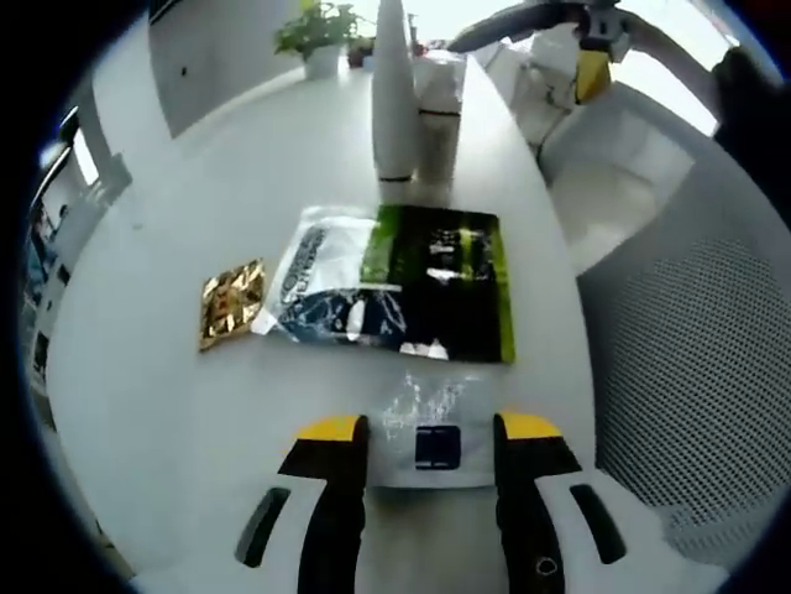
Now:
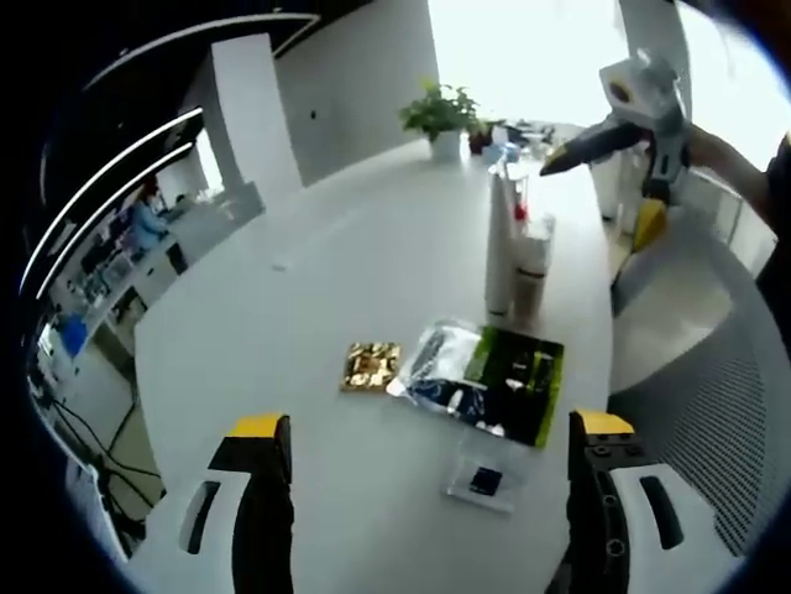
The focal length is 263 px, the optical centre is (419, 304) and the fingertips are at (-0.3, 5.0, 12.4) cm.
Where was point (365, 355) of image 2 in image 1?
[221, 289]
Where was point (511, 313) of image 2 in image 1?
[416, 183]
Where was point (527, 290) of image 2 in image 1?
[436, 138]
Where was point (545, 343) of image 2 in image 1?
[472, 215]
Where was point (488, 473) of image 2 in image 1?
[437, 432]
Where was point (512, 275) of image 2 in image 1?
[413, 120]
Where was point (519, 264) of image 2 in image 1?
[422, 103]
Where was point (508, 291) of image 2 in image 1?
[409, 145]
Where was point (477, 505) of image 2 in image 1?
[438, 491]
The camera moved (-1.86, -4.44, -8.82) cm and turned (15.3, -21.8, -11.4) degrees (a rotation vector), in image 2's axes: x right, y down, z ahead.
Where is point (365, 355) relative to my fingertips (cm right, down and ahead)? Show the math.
Same point in image 1: (221, 289)
Lens distortion: too large to triangulate
Depth ~ 29.4 cm
Right of the camera ~ -6.2 cm
Down from the camera ~ 5.8 cm
From the fingertips = (right, down, depth) - fingertips = (-6.2, 5.8, 29.4) - (-0.3, 5.0, 12.4) = (-5.9, 0.8, 17.0) cm
Between the fingers? no
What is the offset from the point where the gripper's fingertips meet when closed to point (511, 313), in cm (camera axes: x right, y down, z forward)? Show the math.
Same point in image 1: (416, 183)
Lens distortion: too large to triangulate
Depth ~ 26.9 cm
Right of the camera ~ 9.8 cm
Down from the camera ~ 0.9 cm
From the fingertips = (right, down, depth) - fingertips = (9.8, 0.9, 26.9) - (-0.3, 5.0, 12.4) = (10.1, -4.1, 14.5) cm
Between the fingers? no
